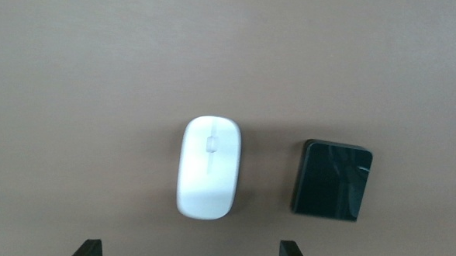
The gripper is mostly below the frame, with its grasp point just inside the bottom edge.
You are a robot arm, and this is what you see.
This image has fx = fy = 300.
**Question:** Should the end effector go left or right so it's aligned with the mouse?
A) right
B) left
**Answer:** A

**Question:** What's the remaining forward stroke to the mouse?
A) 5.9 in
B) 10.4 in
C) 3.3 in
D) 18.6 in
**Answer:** A

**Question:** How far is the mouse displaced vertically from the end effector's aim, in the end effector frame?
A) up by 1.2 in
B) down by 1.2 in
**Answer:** A

